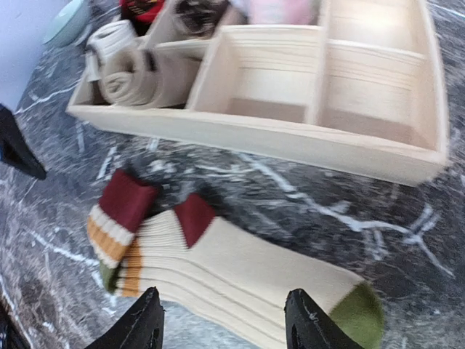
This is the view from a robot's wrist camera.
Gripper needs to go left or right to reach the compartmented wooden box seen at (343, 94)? right
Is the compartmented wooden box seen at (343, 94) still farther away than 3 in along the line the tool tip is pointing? Yes
